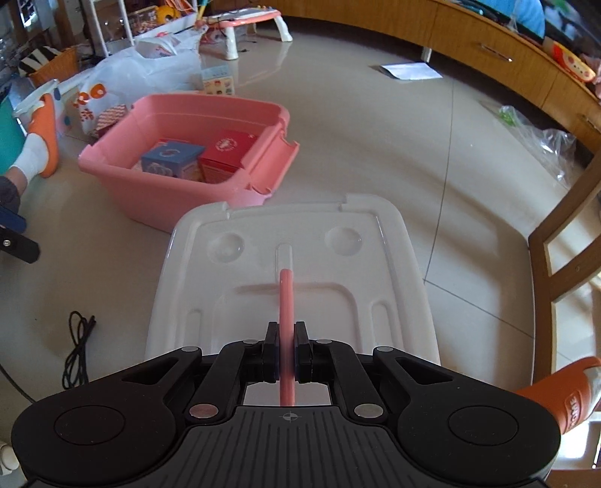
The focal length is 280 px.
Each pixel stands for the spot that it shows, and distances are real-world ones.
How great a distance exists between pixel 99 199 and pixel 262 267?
1.617ft

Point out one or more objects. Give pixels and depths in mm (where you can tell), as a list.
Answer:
- wooden chair (563, 270)
- orange slipper (43, 127)
- white lid (263, 263): 170 mm

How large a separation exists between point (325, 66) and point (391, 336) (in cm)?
92.4

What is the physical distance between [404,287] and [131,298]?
1.229 feet

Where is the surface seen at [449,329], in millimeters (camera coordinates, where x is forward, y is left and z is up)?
(354, -240, -98)

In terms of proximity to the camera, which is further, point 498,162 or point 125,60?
point 498,162

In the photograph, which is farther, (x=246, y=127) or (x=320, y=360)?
(x=246, y=127)

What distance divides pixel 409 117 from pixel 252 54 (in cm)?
62.1

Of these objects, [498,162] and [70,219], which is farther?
[498,162]

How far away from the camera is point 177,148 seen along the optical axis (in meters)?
0.357

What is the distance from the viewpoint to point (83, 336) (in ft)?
1.091

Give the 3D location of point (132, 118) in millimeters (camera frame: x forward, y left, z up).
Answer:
(374, 254, 240)

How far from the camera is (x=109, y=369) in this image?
1.057ft

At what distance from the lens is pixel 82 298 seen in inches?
14.63

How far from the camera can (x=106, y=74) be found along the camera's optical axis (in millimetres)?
418

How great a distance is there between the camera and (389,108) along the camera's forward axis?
0.630 m

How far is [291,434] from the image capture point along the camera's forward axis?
0.164 feet

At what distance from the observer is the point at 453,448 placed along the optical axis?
0.130 ft
